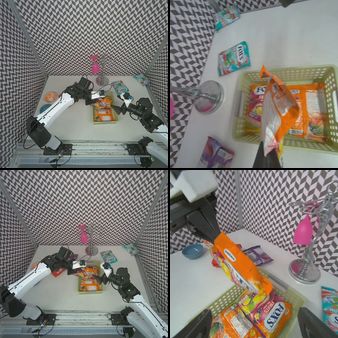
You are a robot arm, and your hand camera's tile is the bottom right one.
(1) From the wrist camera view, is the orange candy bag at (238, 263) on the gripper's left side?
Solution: Yes
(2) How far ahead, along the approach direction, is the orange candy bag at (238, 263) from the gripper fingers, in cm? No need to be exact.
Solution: Still 7 cm.
